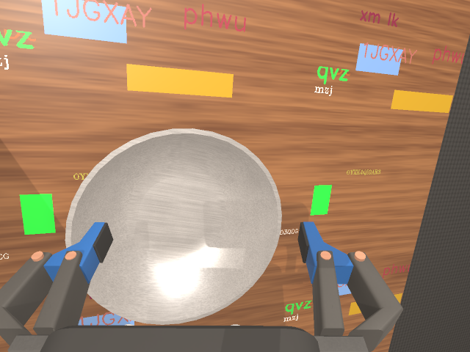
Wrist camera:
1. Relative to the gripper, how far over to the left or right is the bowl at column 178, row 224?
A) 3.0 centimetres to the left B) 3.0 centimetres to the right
A
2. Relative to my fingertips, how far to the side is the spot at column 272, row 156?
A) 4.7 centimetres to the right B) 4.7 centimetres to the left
A
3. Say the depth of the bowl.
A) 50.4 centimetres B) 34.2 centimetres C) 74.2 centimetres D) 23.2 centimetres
D
